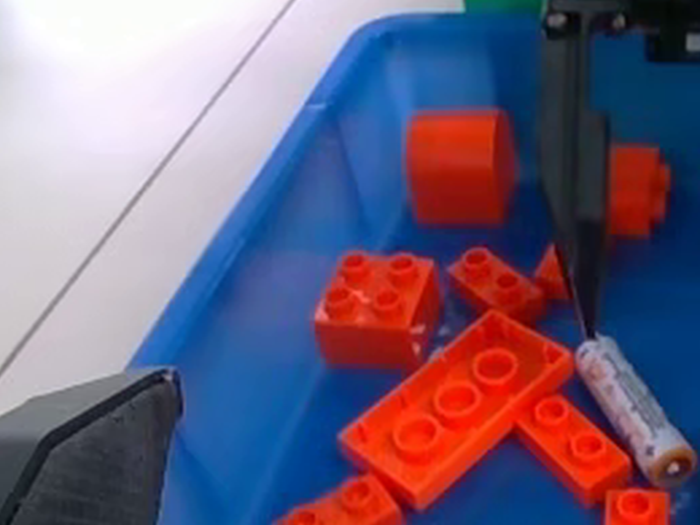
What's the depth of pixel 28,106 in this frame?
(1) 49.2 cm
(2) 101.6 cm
(1) 49.2 cm

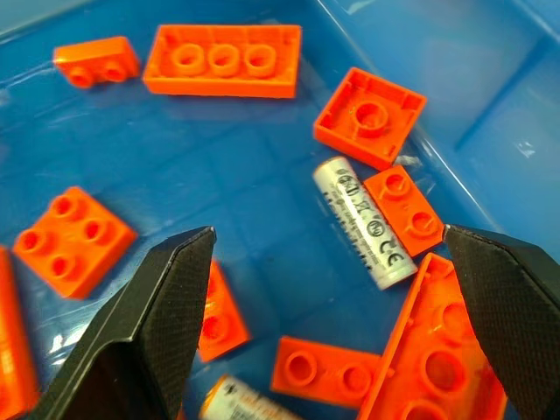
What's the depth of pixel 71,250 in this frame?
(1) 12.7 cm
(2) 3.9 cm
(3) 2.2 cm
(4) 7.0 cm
(1) 12.7 cm

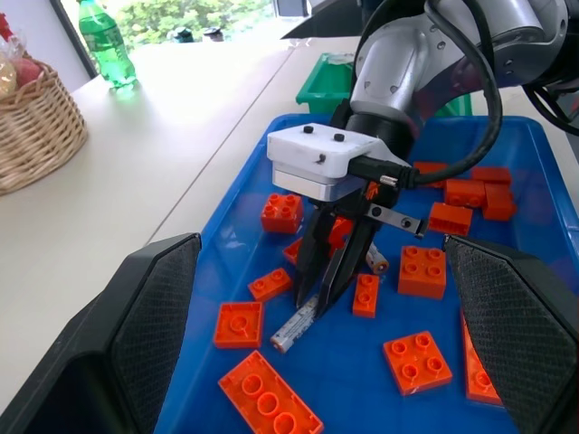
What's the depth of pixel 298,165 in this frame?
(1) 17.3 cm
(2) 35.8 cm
(1) 17.3 cm

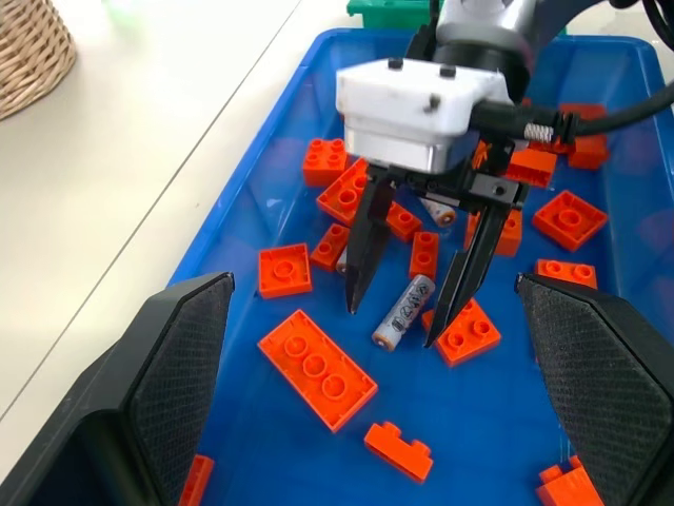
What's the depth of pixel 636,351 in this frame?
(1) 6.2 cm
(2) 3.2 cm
(1) 6.2 cm

